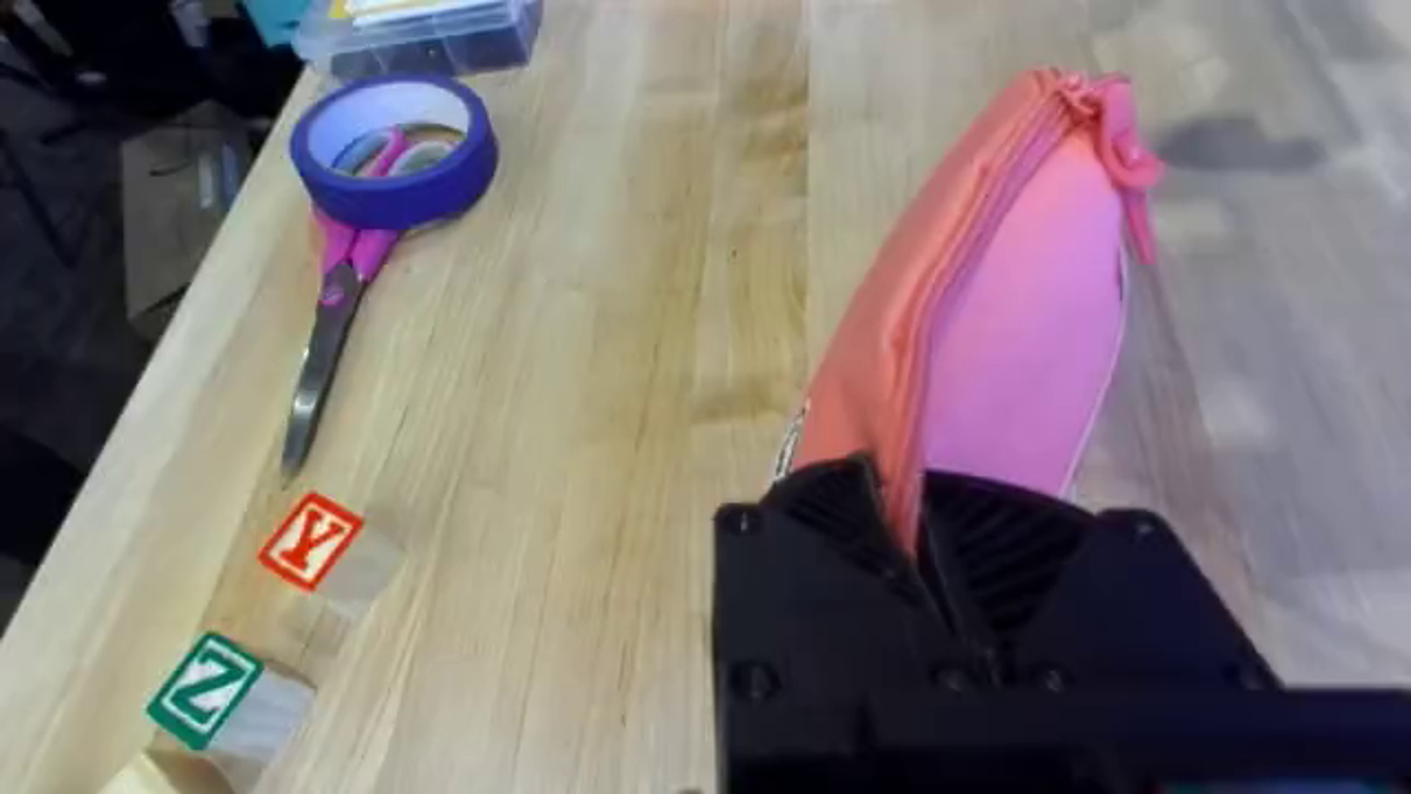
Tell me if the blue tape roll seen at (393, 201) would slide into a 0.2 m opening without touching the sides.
yes
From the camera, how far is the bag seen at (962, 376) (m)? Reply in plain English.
I'd say 0.22 m.
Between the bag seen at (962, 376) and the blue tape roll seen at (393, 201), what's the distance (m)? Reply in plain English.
It's about 0.29 m.
